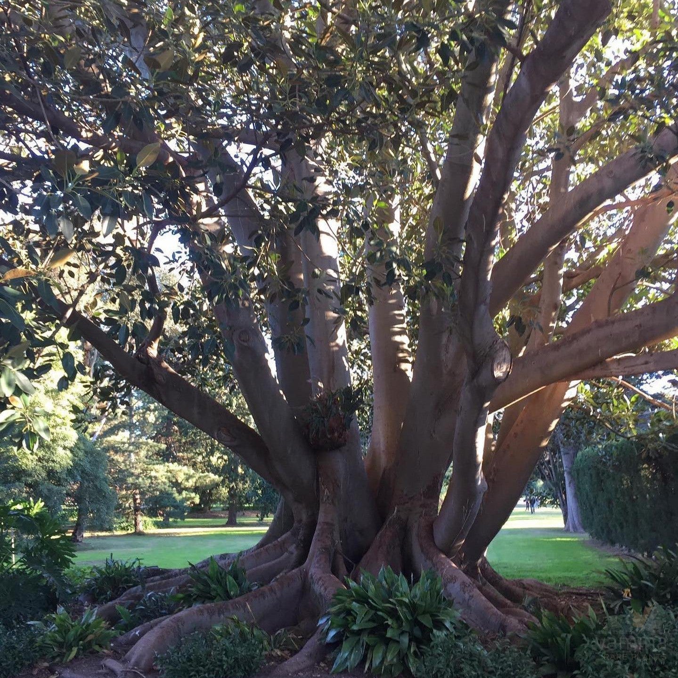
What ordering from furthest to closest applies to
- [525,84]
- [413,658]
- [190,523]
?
[190,523] → [413,658] → [525,84]

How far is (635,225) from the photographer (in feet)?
26.8

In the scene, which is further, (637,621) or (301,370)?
(301,370)

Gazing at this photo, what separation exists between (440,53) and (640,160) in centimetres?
203

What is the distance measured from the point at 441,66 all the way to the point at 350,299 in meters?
2.45

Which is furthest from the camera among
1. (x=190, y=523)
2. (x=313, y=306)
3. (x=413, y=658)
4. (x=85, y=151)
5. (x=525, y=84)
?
(x=190, y=523)

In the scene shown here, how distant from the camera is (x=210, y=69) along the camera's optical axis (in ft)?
23.7

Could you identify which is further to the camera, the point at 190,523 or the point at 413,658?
the point at 190,523

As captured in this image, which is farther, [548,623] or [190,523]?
[190,523]

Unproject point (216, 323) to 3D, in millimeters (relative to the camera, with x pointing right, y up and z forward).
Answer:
(-1577, 195, 8820)

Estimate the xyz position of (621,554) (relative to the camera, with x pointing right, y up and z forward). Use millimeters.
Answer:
(6613, -5048, 15961)

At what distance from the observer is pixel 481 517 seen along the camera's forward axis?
8.48 meters

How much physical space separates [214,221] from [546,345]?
3.75m

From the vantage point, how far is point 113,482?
2489 cm

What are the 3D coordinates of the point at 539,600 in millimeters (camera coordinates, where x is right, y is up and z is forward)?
(2326, -3032, 7926)

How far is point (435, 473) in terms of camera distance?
801 centimetres

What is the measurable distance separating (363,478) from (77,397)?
10486 mm

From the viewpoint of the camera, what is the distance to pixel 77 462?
61.6ft

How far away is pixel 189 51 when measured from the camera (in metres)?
5.25

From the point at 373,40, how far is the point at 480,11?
102cm

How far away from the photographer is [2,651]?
233 inches

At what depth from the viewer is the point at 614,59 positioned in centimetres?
868

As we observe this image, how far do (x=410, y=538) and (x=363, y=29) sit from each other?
540 cm
